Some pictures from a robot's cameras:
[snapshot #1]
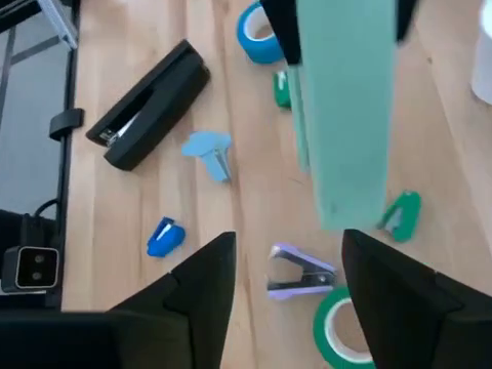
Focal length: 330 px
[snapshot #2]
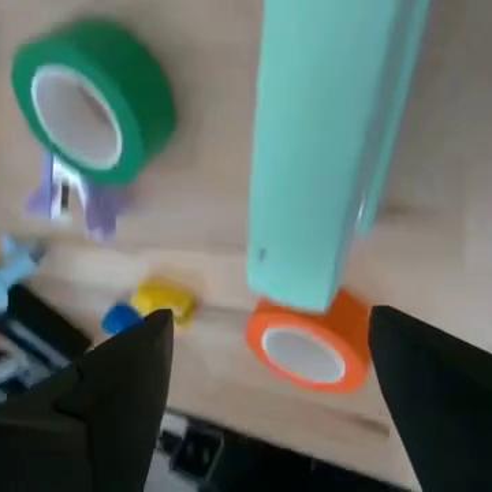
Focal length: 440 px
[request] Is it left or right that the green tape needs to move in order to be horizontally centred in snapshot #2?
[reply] Right
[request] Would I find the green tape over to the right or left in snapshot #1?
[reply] Right
